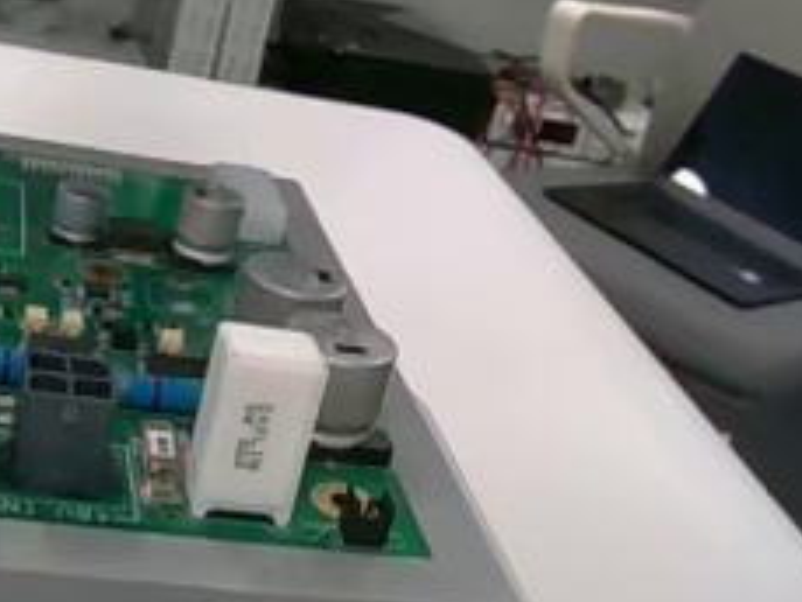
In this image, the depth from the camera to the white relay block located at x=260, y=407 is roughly 177 mm.
